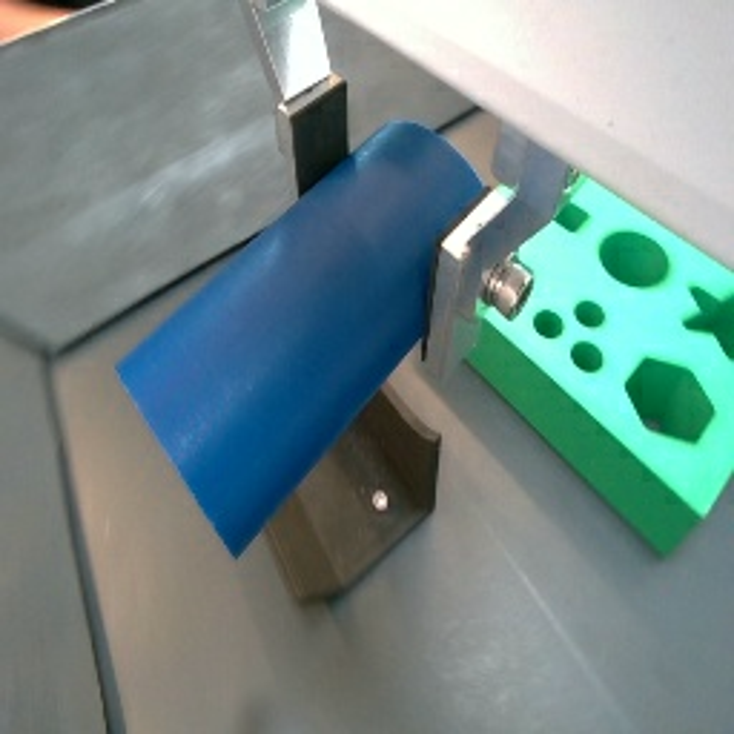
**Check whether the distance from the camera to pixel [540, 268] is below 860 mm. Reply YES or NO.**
YES

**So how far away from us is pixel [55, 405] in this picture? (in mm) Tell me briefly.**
390 mm, roughly.

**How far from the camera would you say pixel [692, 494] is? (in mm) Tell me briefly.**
It's about 256 mm away.

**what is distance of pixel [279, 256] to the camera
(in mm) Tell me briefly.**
Close to 112 mm.

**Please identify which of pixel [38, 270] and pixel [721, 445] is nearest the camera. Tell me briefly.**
The closer one is pixel [721, 445].

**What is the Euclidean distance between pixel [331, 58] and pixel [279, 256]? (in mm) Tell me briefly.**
451 mm or so.

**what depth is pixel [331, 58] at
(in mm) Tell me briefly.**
Depth: 495 mm.

